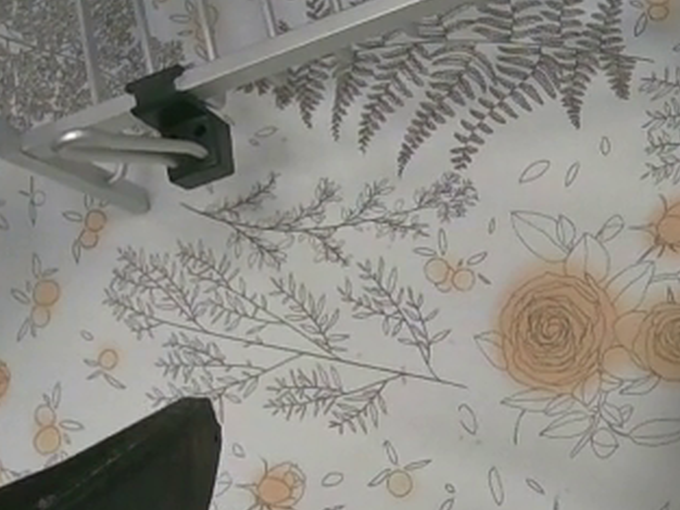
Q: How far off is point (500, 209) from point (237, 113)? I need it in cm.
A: About 11.6 cm
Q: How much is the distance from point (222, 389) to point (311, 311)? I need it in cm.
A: About 4.6 cm
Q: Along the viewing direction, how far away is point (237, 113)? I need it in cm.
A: About 35.3 cm
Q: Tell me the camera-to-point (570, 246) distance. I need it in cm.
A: About 28.9 cm
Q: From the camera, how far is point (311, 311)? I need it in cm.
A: About 32.3 cm
